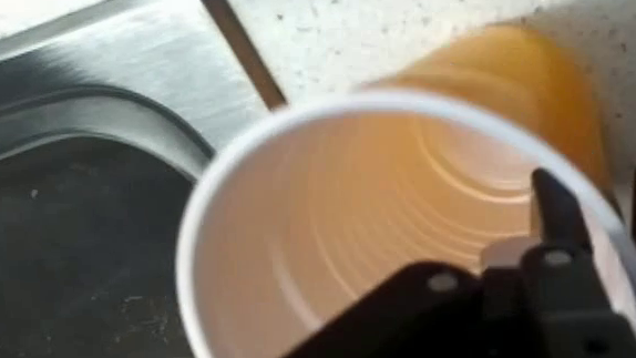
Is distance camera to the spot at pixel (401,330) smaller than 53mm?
No

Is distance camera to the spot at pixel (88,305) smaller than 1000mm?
Yes

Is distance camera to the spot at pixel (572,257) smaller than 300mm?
Yes

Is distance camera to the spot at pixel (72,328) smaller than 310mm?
No

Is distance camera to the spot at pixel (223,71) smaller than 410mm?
Yes

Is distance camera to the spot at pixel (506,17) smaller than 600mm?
Yes

